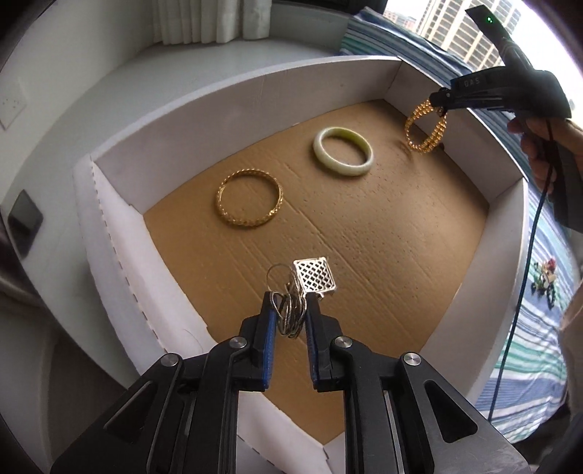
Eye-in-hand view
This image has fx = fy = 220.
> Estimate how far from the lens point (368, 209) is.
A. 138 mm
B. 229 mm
B.
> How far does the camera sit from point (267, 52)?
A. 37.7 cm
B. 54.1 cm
A.
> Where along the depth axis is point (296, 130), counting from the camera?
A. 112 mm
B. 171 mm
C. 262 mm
C.
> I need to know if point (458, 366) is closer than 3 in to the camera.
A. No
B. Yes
A.
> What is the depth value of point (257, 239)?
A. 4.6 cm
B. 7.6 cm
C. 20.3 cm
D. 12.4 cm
C.
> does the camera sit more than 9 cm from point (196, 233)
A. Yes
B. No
A.
